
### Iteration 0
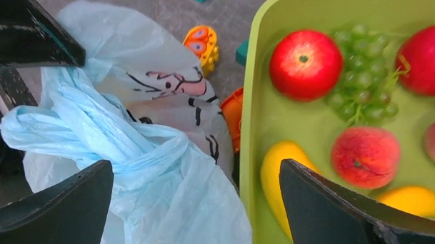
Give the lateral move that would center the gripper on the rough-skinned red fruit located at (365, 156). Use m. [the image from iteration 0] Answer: Right by 0.16 m

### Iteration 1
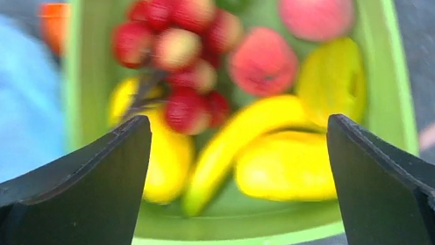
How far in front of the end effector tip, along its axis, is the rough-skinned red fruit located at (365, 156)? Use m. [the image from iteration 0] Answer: 0.08 m
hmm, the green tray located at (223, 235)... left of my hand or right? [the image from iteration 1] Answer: Left
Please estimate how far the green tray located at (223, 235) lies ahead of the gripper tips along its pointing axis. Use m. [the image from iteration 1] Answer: 0.01 m
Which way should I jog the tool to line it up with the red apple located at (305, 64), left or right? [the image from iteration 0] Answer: Right
